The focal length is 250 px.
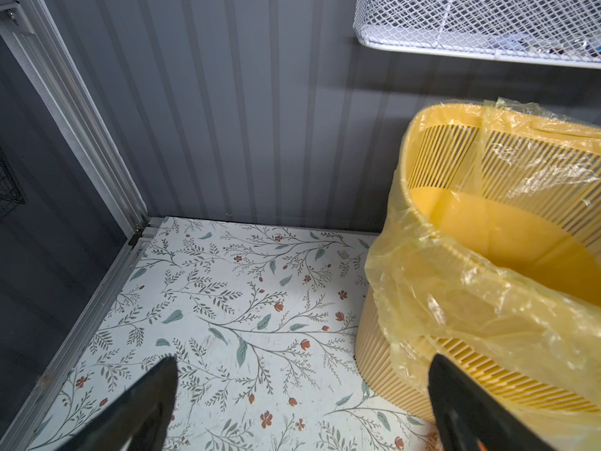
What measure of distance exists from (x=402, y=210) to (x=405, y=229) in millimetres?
14

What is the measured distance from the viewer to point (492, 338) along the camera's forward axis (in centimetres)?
12.8

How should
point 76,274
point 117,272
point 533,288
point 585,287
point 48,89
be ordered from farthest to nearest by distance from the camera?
point 117,272
point 76,274
point 48,89
point 585,287
point 533,288

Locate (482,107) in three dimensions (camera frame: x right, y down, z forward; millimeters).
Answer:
(202, -123, 280)

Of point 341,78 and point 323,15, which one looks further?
point 341,78

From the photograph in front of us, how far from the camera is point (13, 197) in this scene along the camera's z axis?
13.52 inches

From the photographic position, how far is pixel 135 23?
13.50 inches

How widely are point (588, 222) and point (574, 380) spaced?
0.815 ft

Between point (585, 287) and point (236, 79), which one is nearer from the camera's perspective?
point (585, 287)

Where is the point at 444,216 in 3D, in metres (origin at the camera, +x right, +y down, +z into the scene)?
(0.208, -0.012, 0.363)

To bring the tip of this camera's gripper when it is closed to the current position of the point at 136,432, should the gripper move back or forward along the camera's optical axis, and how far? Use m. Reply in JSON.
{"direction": "back", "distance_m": 0.018}

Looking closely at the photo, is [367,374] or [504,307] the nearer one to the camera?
[504,307]

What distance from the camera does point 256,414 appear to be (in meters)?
0.339

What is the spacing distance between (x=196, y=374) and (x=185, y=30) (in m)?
0.450

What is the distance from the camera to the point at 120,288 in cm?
45.4

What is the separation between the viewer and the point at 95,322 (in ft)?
1.389

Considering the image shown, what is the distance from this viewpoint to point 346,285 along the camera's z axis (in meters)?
0.472

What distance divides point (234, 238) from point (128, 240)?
25.6 cm

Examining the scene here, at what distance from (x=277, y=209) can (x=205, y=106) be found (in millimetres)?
234

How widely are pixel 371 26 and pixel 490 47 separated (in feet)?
0.362

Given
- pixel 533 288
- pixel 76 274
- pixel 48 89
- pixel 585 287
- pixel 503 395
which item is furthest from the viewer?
pixel 76 274

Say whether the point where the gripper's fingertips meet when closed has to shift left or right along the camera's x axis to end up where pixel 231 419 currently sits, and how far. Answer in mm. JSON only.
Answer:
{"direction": "left", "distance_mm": 90}

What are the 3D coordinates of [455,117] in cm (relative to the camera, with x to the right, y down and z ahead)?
(17.6, -11.5, 28.6)

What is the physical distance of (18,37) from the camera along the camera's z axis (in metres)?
0.327

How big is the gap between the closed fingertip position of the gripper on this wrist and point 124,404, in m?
0.055

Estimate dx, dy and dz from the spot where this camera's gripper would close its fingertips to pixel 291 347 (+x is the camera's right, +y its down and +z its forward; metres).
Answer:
(-0.013, 0.127, 0.303)

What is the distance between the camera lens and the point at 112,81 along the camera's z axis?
0.396 meters
